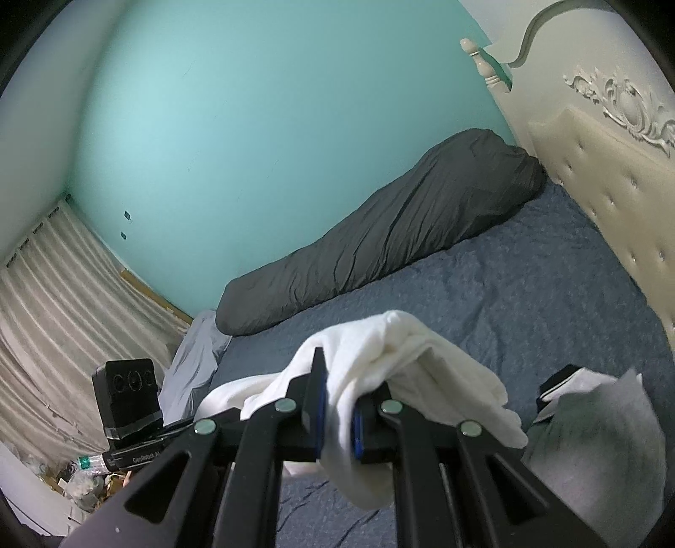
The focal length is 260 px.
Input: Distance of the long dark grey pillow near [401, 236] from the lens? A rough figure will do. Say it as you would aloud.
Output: Thirty-seven inches.
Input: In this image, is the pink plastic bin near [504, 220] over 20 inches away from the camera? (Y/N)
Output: No pink plastic bin visible.
